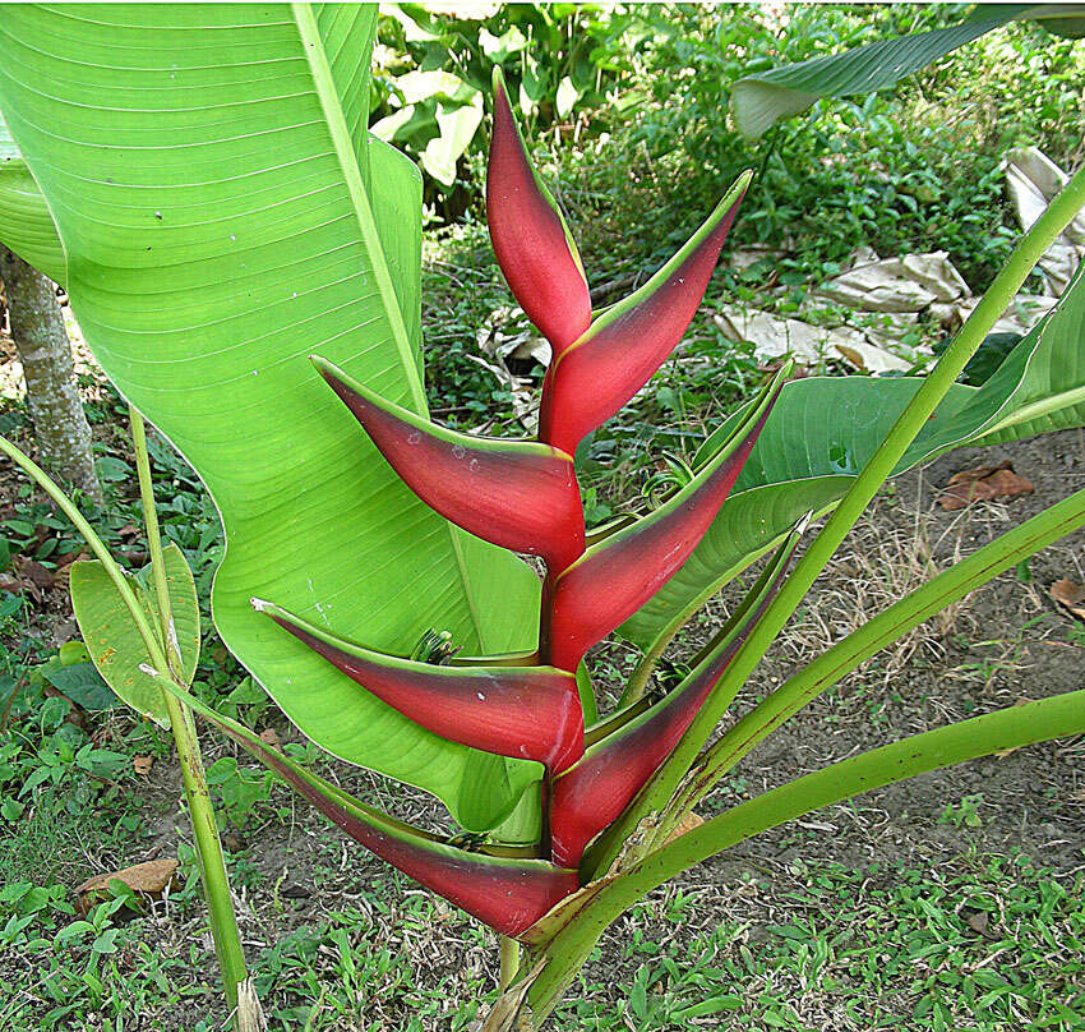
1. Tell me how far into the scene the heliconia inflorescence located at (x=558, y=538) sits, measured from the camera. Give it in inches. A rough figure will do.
27 in.
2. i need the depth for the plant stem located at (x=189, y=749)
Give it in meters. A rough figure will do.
0.83 m or so.
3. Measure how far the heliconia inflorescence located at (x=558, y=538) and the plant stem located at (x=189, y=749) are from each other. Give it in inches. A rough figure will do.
I'd say 11 in.
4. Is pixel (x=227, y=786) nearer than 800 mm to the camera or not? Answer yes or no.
No
